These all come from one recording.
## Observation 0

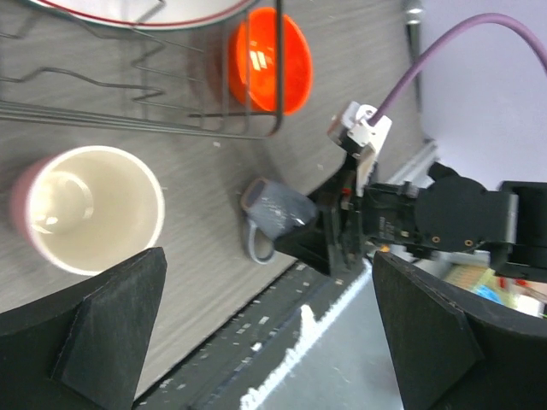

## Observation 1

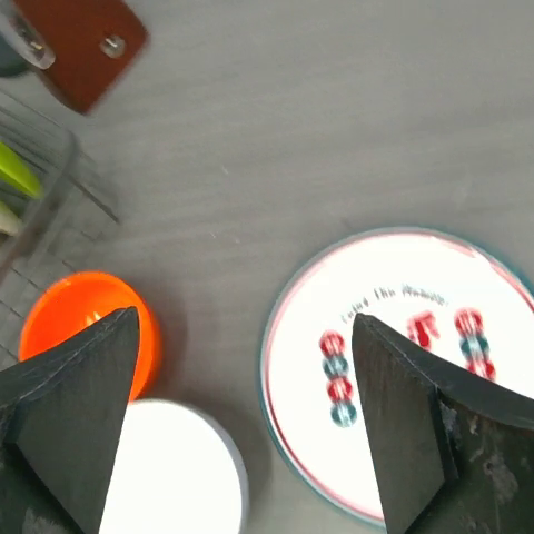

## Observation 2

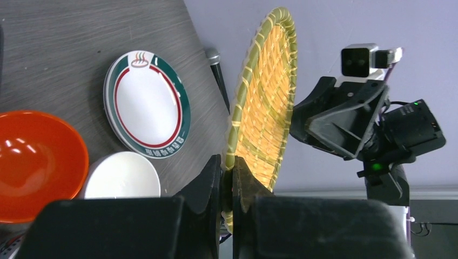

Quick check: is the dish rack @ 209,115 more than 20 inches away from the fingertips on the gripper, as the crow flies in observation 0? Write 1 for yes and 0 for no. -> 0
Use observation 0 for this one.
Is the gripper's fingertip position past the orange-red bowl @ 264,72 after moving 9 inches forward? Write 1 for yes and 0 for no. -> 0
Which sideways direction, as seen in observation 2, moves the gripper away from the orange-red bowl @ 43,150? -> Right
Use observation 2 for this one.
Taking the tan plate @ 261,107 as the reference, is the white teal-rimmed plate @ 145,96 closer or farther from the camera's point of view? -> Farther
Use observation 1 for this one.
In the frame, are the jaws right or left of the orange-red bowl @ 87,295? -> Right
